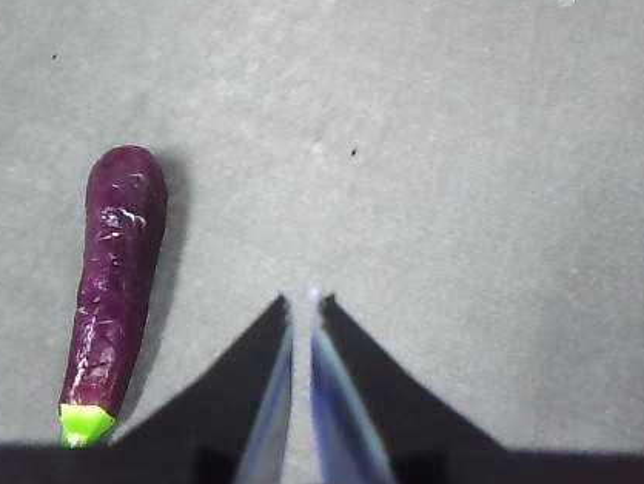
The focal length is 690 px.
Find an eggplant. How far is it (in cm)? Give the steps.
Pixel: (128, 190)
Endpoints: (78, 293), (148, 301)
Apparent size = sqrt((148 - 78)**2 + (301 - 293)**2) = 70 px
Real size ~ 3.6 cm
Distance = focal length * real size / apparent size = 690 * 3.6 / 70 = 35.5 cm
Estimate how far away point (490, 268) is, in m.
0.377
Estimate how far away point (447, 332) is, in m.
0.364
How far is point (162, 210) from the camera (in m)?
0.388
